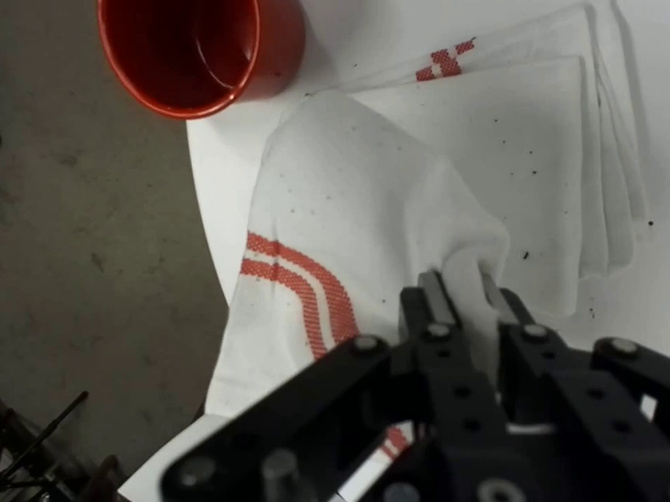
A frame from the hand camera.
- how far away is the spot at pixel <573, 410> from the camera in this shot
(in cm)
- 9.3 cm
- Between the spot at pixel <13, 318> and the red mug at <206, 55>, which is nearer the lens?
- The red mug at <206, 55>
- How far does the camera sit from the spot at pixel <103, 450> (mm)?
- 1602 mm
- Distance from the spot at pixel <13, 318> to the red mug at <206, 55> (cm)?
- 149.1 cm
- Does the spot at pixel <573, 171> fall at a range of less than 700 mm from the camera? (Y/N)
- Y
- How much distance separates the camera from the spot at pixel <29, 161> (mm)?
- 1320 mm
